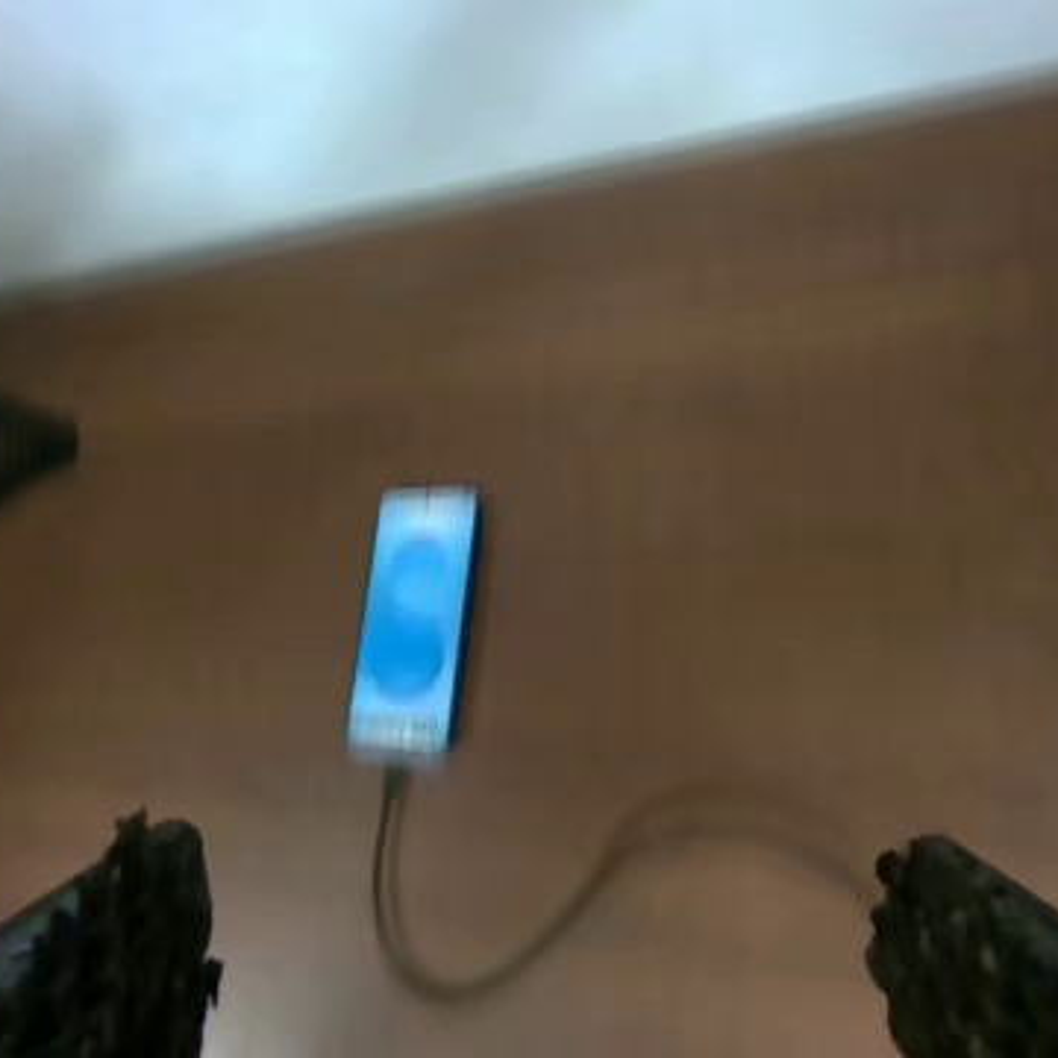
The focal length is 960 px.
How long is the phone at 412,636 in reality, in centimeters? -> Roughly 16.7cm.
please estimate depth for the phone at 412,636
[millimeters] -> Close to 585mm.
